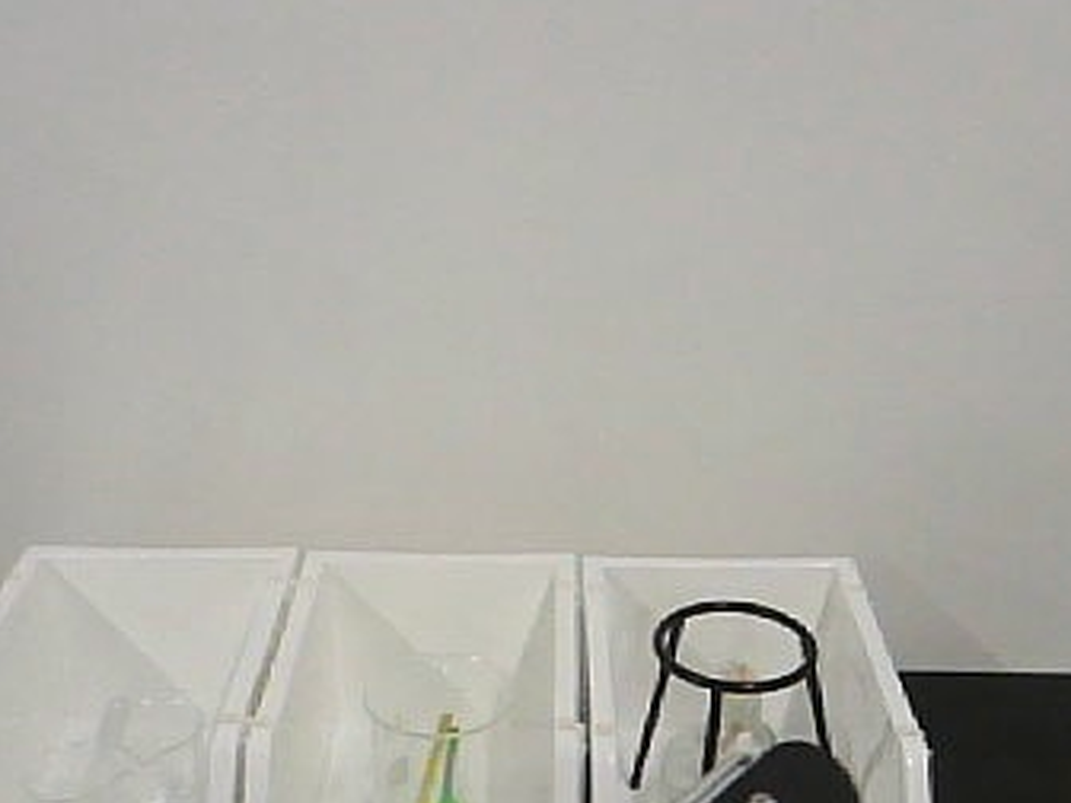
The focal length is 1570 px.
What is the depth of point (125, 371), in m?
0.91
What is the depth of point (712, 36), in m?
0.83
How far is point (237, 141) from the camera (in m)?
0.86
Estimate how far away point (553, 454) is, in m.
0.94
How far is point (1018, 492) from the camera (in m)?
0.94
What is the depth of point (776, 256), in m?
0.88
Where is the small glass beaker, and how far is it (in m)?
(94, 772), 0.879 m
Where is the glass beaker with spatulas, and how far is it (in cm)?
(435, 775), 81.5 cm
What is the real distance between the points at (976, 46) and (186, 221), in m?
0.44
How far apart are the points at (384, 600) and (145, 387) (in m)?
0.19
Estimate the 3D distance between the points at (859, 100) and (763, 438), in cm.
19.9
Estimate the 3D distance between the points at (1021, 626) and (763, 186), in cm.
32.4
